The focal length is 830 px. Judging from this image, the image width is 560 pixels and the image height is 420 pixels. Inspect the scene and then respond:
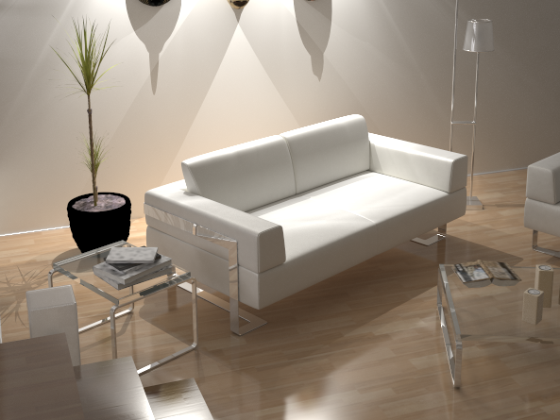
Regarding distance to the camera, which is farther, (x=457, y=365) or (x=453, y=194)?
(x=453, y=194)

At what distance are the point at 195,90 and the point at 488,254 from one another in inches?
85.1

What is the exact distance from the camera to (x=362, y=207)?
4696 mm

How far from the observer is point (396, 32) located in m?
5.87

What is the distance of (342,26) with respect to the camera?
571cm

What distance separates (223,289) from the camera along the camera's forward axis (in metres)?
4.16

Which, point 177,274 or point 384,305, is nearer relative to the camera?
point 177,274

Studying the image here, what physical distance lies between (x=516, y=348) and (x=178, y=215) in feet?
5.80

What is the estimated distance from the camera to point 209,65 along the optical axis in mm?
5473

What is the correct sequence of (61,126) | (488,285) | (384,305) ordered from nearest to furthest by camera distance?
(488,285), (384,305), (61,126)

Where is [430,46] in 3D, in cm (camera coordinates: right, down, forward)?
(111, -120, 600)

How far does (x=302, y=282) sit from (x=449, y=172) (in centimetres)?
132

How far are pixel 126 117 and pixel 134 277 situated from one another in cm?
192

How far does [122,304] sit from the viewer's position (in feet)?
12.0

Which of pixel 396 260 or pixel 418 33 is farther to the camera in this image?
pixel 418 33

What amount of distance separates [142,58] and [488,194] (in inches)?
106

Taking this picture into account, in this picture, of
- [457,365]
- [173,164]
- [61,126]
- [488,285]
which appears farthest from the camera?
[173,164]

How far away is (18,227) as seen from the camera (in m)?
5.40

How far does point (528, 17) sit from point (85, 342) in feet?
13.5

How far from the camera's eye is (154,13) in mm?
5233

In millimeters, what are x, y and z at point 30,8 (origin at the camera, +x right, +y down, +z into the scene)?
(-1535, -1233, 4964)

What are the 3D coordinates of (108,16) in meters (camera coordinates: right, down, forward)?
(-1.09, -1.23, 5.14)

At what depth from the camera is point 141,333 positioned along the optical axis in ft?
13.7
